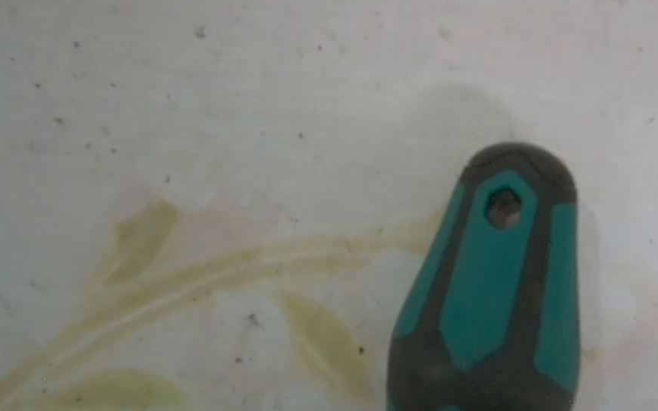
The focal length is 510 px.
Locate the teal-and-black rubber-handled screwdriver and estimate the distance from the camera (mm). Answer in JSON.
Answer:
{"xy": [481, 314], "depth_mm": 77}

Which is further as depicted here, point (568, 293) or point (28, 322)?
point (28, 322)

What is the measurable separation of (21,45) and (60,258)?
0.138 ft

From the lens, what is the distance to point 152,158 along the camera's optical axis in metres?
0.118

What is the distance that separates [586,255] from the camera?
10.0 centimetres

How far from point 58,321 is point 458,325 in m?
0.085

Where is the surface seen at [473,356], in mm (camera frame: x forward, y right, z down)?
(74, 22, 21)

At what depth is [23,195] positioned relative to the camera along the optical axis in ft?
0.401

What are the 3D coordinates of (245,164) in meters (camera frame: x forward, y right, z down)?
(0.114, -0.016, -0.008)

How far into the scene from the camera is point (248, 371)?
0.113 metres

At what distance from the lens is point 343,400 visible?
109mm

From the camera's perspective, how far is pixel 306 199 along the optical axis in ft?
0.367

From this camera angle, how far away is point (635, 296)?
0.322 ft

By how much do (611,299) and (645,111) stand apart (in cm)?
4.0

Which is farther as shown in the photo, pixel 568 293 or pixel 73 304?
pixel 73 304

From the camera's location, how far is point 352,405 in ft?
0.356

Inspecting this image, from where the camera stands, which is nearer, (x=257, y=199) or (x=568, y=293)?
(x=568, y=293)
